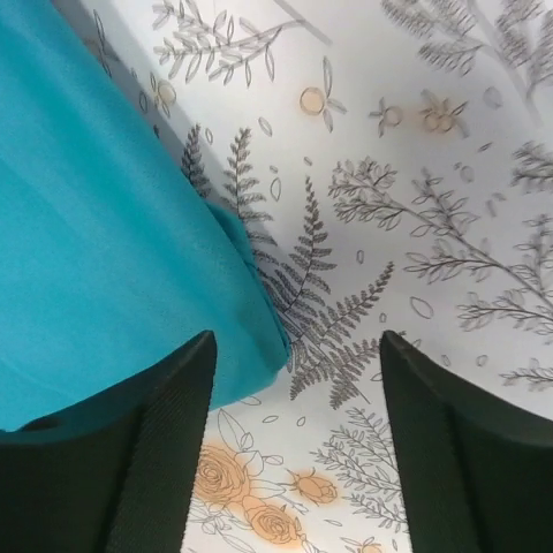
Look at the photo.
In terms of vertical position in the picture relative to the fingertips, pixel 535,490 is further down.
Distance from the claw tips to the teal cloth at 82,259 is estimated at 9.6 centimeters.
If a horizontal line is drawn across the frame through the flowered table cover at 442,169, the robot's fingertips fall below it.
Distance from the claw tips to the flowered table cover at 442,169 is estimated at 7.4 centimeters.
